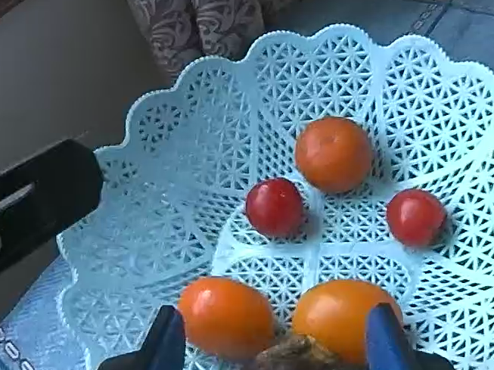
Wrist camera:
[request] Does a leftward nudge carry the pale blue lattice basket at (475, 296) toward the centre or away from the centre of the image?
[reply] toward the centre
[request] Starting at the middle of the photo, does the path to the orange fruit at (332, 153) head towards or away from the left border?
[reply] away from
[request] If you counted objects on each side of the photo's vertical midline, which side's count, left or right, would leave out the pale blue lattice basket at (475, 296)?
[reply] left
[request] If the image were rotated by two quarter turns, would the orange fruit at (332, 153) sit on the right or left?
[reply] left
